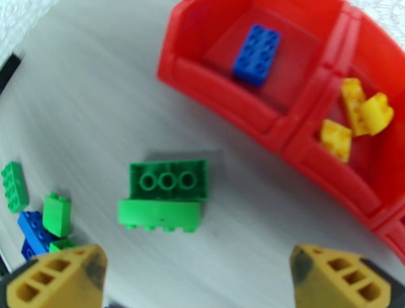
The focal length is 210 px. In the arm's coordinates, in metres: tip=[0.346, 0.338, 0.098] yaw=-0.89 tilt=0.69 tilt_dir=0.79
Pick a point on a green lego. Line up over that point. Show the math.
Green lego: at (164, 195)
Where the gripper would land: (213, 233)
Offset right in the picture ~ -0.038 m
Offset up in the picture ~ 0.032 m
Picture right, in the arm's axes = (cos(yaw), sin(yaw)) = (cos(-0.89), sin(-0.89)) = (0.629, -0.777)
Picture up, in the arm's axes = (-sin(yaw), cos(yaw)) = (0.777, 0.629)
Move = offset right * picture right + offset up * picture up = -0.038 * (0.629, -0.777) + 0.032 * (0.777, 0.629) = (0.001, 0.050) m
Goal = tip + move = (0.346, 0.338) + (0.001, 0.050) = (0.347, 0.388) m
Distance to move = sqrt(0.001**2 + 0.050**2) = 0.050 m
Lined up before moving (within 0.02 m)? 0.050 >= 0.02, so no
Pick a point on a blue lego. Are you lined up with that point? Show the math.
Blue lego: at (257, 52)
Where the gripper would land: (213, 233)
Offset right in the picture ~ 0.047 m
Offset up in the picture ~ 0.159 m
Picture right, in the arm's axes = (cos(yaw), sin(yaw)) = (cos(-0.89), sin(-0.89)) = (0.629, -0.777)
Picture up, in the arm's axes = (-sin(yaw), cos(yaw)) = (0.777, 0.629)
Move = offset right * picture right + offset up * picture up = 0.047 * (0.629, -0.777) + 0.159 * (0.777, 0.629) = (0.153, 0.063) m
Goal = tip + move = (0.346, 0.338) + (0.153, 0.063) = (0.499, 0.401) m
Distance to move = sqrt(0.153**2 + 0.063**2) = 0.165 m
Lined up (within 0.02 m)? 0.165 >= 0.02, so no
